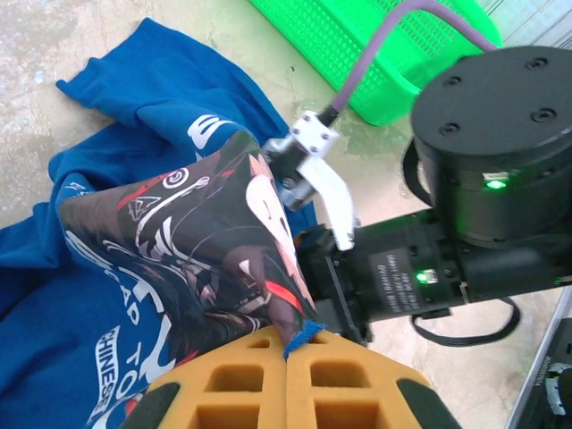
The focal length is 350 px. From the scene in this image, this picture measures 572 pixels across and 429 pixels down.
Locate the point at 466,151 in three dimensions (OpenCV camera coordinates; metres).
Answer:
(0.061, -0.020, 0.115)

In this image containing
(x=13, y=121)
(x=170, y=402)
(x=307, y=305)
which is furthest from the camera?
(x=13, y=121)

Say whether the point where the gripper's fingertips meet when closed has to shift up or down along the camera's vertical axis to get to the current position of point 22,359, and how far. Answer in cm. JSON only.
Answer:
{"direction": "down", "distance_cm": 6.0}

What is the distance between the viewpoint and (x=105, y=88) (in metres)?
0.322

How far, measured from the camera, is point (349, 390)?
61mm

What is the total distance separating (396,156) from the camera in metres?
0.451

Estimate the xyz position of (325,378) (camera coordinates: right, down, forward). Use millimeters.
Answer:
(9, 35, 73)

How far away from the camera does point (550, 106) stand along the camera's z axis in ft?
0.360

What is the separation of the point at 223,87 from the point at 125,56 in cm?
10.4

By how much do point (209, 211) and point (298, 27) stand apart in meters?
0.391

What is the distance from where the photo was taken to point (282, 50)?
1.488ft

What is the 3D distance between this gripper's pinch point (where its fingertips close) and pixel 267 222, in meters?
0.032

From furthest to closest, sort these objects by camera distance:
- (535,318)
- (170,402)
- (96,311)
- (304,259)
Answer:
(535,318) > (96,311) > (304,259) > (170,402)

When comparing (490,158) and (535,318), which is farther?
(535,318)

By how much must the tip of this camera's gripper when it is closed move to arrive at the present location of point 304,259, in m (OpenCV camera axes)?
(0.011, -0.009, 0.091)

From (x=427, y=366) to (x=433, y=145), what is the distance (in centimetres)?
29.9

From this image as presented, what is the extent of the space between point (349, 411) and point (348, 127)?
16.24 inches

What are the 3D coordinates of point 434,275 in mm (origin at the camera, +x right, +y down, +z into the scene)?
(77, 32, 175)

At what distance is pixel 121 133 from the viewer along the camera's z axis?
311mm

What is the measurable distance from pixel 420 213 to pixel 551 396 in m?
0.341

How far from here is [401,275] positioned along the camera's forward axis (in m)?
0.180

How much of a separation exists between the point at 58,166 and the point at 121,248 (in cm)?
18.9

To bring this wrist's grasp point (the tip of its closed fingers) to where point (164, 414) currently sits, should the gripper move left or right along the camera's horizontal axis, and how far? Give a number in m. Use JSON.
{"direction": "left", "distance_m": 0.020}

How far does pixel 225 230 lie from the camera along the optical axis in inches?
3.84

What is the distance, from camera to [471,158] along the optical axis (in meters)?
0.114

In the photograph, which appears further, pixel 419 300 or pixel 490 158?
pixel 419 300

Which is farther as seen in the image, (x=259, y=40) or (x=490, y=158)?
(x=259, y=40)
